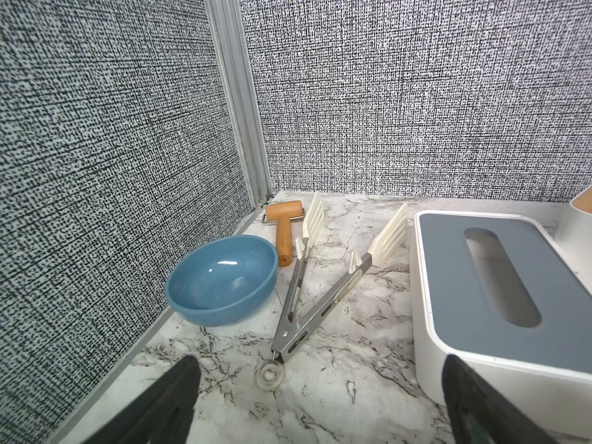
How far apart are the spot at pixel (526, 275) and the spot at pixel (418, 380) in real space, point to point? 11.9 centimetres
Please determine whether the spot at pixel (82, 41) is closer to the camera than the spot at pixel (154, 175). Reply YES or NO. YES
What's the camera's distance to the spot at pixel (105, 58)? 31.1 centimetres
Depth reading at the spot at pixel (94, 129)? 30.1 centimetres
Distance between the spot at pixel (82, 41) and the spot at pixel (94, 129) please 8.5 centimetres
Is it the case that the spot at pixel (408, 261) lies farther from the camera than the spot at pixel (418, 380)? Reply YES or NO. YES
